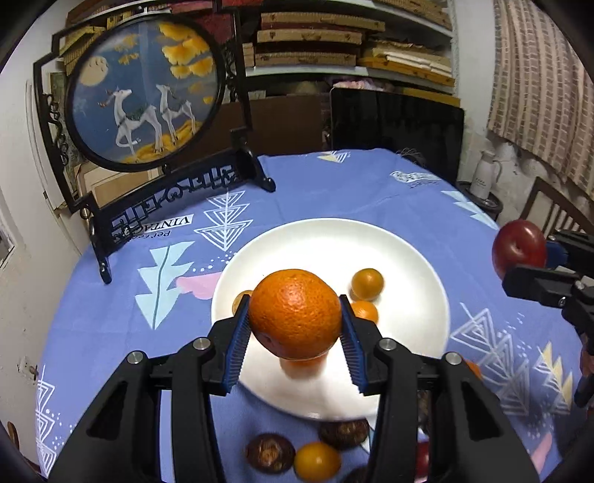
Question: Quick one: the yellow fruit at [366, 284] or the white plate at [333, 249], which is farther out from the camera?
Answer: the white plate

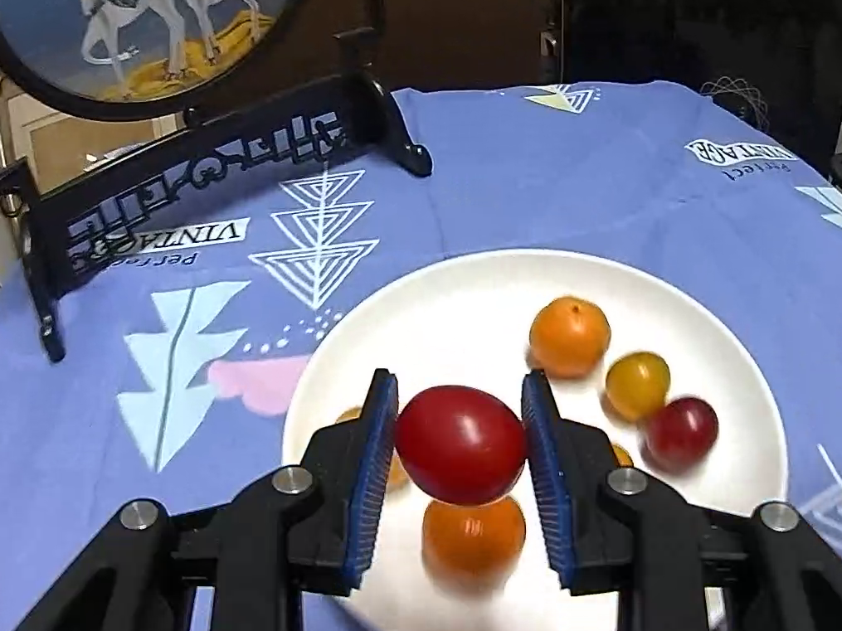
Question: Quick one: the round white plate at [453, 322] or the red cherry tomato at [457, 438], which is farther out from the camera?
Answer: the round white plate

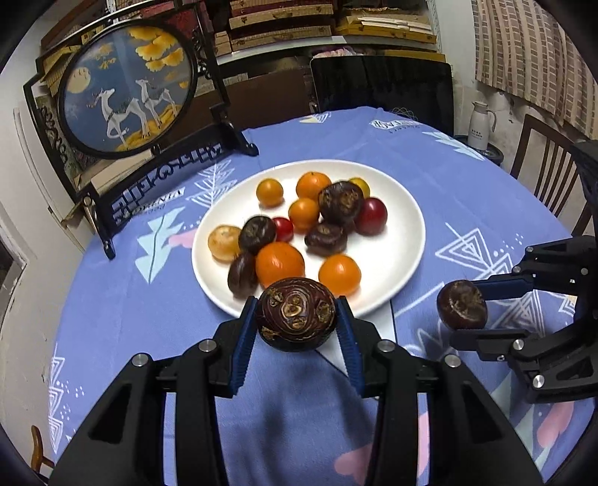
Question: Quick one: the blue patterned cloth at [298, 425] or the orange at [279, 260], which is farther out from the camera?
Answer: the orange

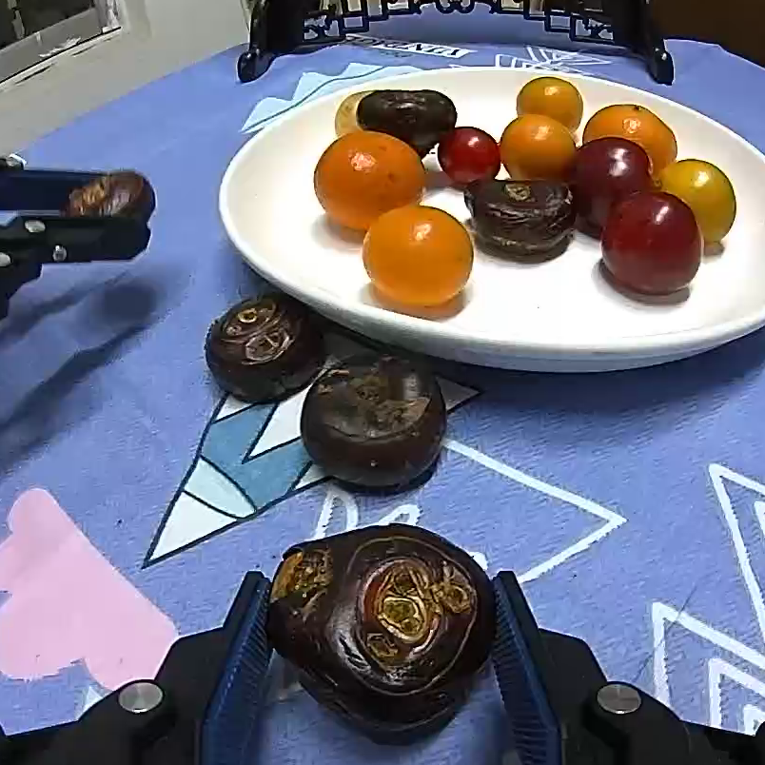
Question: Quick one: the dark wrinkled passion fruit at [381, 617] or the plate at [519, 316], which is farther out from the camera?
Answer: the plate

